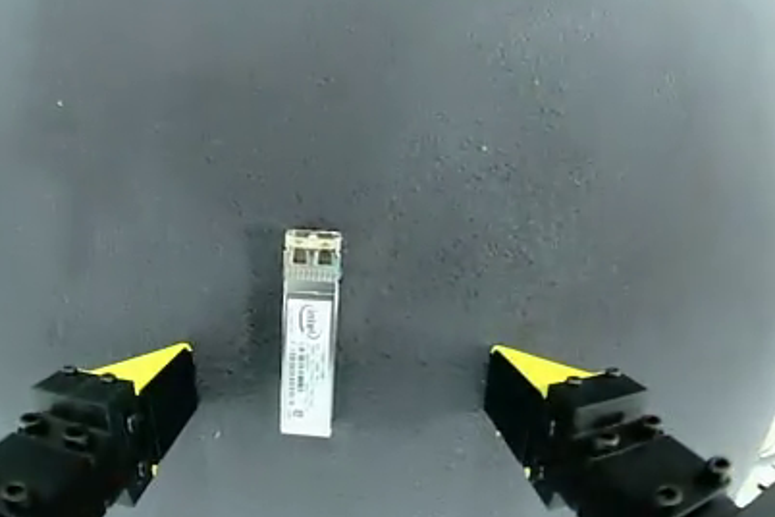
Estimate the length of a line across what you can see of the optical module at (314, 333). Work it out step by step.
Physical size ≈ 1.4 cm
Edge pixels: (283, 332), (337, 334)
Size in the image = √((337 - 283)² + (334 - 332)²) = 54 px
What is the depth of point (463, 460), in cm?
9.6
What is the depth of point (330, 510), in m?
0.10
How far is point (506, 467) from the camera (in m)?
0.10
